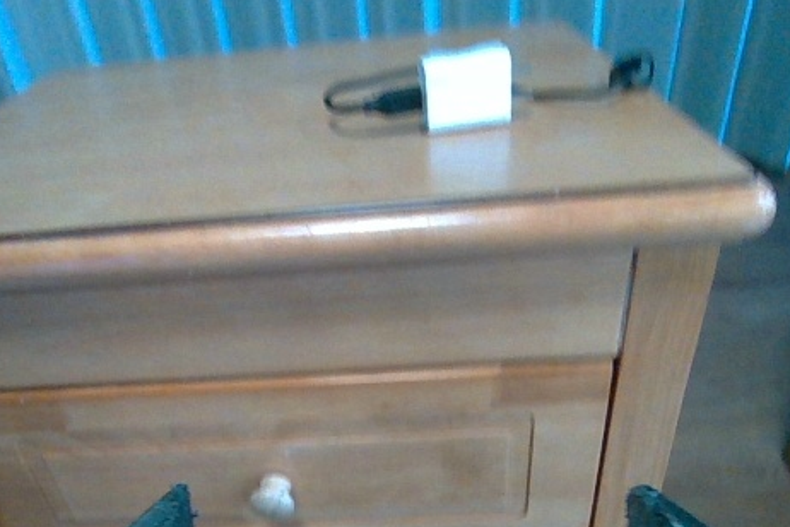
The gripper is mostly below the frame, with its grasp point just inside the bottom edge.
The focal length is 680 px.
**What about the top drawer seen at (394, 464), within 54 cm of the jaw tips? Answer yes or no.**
yes

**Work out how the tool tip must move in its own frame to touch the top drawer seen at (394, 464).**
right 2.0 cm, then down 18.2 cm, then forward 22.9 cm

